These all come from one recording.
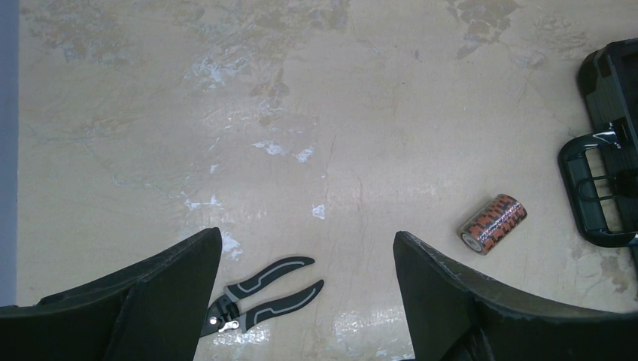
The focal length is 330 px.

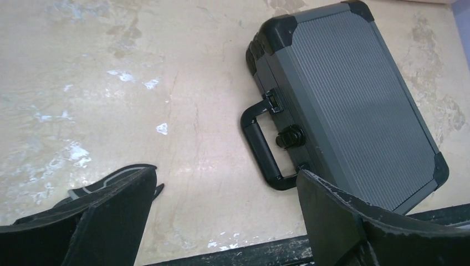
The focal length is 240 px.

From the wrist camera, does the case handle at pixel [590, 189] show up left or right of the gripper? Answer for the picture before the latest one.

Hmm, right.

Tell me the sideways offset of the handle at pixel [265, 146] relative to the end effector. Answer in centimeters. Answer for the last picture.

Roughly 4.9 cm to the right for the handle at pixel [265, 146].

